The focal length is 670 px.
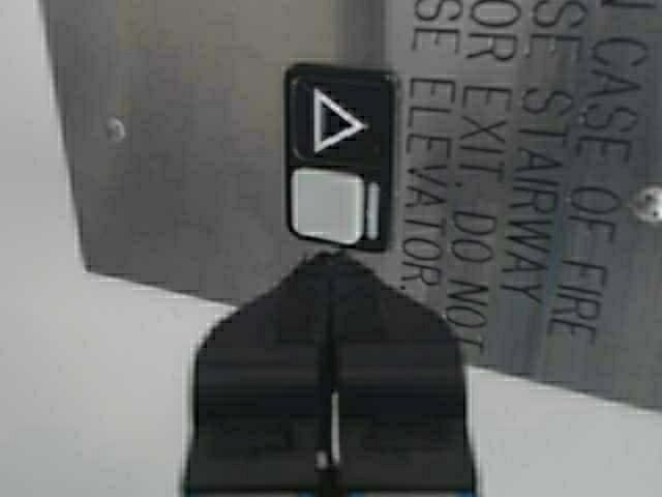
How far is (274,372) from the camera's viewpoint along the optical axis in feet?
0.461

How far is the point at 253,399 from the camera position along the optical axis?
0.149 m

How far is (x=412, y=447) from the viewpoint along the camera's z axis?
0.137 m

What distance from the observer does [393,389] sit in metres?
0.136

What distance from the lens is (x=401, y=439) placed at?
0.473ft

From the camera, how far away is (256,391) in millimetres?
150

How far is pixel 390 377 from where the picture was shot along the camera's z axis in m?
0.124

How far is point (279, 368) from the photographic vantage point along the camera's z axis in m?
0.135
